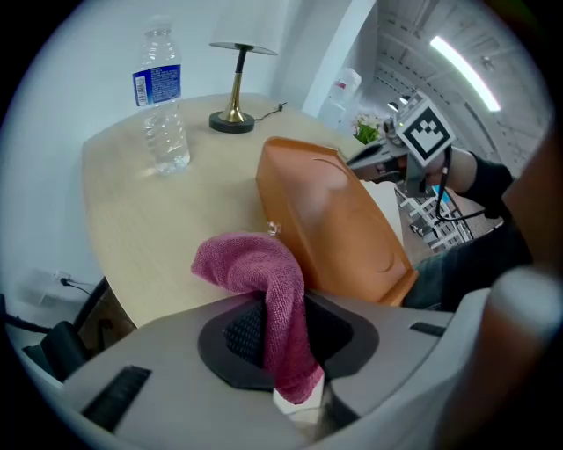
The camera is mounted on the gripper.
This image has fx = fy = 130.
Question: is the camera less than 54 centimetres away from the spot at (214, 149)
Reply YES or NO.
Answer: YES.

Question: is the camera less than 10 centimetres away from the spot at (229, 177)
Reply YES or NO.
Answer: NO.

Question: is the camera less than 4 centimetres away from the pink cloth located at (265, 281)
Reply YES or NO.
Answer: NO.

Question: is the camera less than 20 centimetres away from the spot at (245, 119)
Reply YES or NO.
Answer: NO.

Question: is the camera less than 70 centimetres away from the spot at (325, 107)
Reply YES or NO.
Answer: NO.

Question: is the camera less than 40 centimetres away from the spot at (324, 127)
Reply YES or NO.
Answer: NO.

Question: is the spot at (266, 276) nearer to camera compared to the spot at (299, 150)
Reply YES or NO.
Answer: YES.

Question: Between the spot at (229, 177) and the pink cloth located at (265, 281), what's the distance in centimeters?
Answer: 19.1

